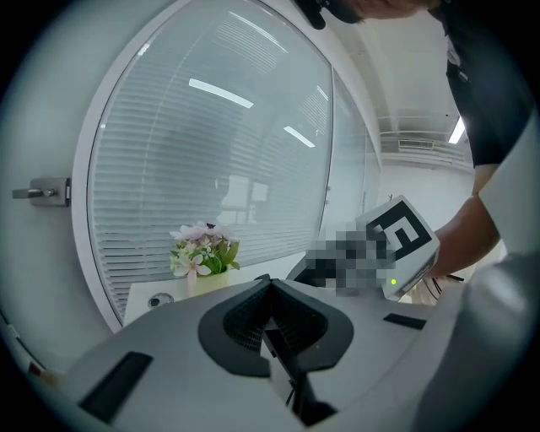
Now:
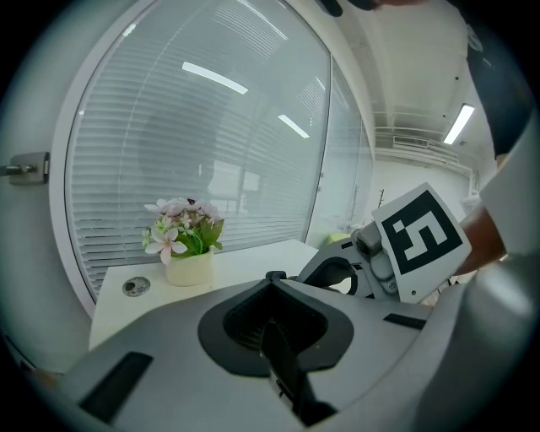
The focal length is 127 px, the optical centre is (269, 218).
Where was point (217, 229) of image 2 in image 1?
[233, 249]
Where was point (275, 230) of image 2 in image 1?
[285, 245]
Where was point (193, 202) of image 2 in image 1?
[212, 226]
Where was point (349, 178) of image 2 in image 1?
[356, 187]
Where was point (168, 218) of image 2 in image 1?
[192, 243]
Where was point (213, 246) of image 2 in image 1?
[230, 265]
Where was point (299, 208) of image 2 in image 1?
[308, 222]
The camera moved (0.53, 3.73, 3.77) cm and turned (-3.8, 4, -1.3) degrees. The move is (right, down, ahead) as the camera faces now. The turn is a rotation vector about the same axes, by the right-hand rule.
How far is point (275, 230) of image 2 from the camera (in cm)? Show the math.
In image 1: (285, 245)
Lens distortion: small
With the camera's turn undone = (285, 245) rotated by (3.8, -4, 1.3) degrees = (275, 236)
Disparity in y = 236 - 230 = 6 px, too small to triangulate
Depth by eye ≈ 64.1 cm
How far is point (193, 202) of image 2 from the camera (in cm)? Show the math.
In image 1: (212, 226)
Lens distortion: too large to triangulate
Depth by eye ≈ 27.3 cm
